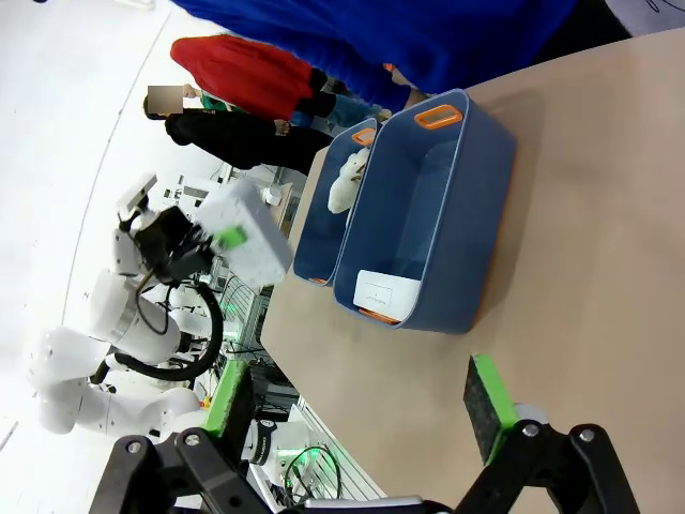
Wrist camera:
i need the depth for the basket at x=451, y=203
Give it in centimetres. ~37.0 cm
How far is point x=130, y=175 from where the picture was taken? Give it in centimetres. ~408.9 cm
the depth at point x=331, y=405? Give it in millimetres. ~646 mm
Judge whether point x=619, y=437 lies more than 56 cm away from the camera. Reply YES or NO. NO
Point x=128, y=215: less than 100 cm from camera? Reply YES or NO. YES
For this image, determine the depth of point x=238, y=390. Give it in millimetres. ~121 mm
